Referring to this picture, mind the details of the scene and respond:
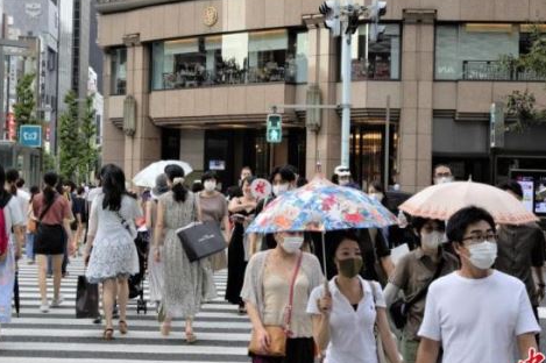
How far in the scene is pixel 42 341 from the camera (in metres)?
11.6

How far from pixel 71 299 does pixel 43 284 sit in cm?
173

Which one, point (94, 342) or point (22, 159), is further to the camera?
point (22, 159)

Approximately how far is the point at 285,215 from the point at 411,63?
99.2 feet

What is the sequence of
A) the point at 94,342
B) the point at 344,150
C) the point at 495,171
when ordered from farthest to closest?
the point at 495,171 → the point at 344,150 → the point at 94,342

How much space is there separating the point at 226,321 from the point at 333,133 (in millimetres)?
23552

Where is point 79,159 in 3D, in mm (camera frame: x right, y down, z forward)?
(-13034, -1453, 72390)

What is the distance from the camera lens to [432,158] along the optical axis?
36227 millimetres

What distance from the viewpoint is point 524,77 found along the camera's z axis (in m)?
35.0

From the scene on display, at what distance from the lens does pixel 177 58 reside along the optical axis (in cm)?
4220

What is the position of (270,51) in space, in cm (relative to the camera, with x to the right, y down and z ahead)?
(-8, -477, 3924)

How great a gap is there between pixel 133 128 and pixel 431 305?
38.8 meters

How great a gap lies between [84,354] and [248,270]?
16.2 feet

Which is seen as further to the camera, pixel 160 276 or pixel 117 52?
pixel 117 52

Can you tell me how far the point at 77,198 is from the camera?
25412 mm

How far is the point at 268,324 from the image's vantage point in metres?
6.26

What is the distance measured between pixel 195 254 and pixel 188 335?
0.90 meters

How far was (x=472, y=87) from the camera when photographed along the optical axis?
35.2 meters

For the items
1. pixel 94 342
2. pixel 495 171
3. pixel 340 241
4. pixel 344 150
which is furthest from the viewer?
pixel 495 171

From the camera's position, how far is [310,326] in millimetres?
6296

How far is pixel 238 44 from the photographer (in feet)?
132

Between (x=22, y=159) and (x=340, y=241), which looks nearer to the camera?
(x=340, y=241)

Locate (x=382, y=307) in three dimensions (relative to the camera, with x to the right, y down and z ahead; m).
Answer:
(0.61, 0.71, 5.97)
